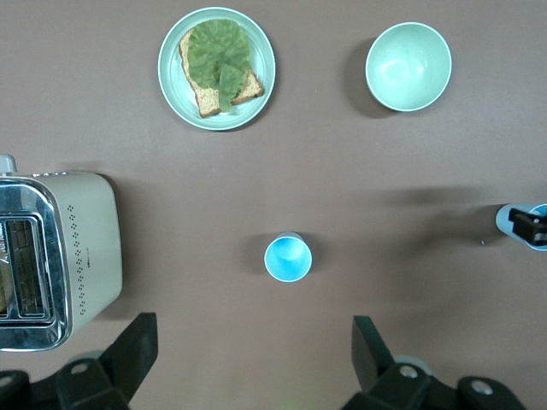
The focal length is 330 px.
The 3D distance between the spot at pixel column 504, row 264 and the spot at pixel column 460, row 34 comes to 42 centimeters.
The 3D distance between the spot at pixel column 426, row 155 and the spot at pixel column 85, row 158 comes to 62 centimeters.
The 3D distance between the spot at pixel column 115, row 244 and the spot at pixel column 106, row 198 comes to 8 centimeters.
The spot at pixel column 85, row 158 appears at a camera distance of 60 centimeters.
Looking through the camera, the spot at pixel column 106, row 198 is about 57 centimeters away.
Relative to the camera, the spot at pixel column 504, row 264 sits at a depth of 62 centimeters.
